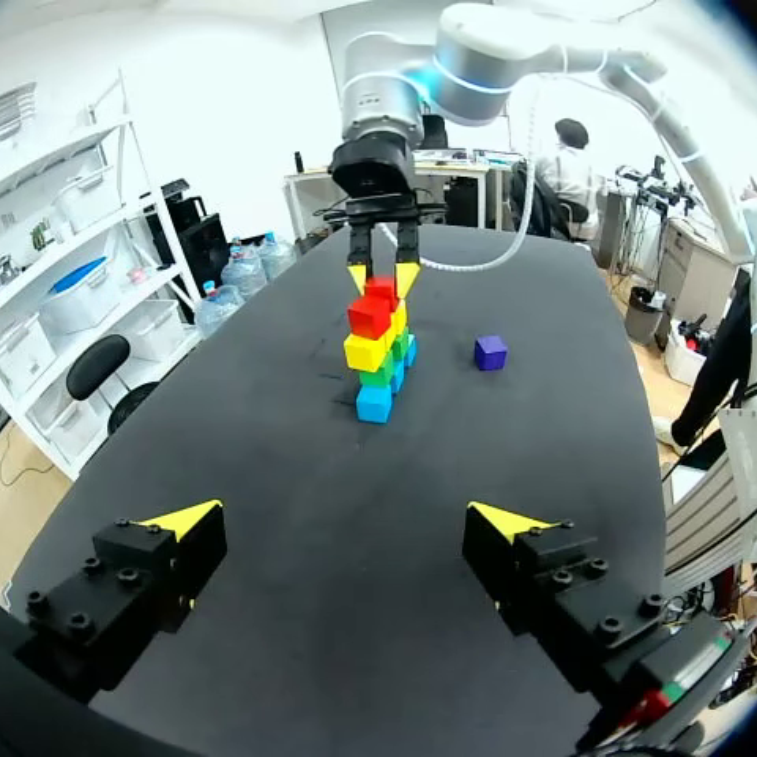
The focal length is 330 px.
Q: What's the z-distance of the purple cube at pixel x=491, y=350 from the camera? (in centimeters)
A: ~36.8 cm
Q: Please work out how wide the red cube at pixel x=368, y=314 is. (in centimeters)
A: ~4.0 cm
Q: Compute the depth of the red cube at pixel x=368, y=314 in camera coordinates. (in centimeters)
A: ~30.1 cm
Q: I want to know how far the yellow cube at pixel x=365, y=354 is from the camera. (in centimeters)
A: ~31.5 cm
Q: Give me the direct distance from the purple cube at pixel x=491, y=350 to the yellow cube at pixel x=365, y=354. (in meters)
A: ~0.165 m
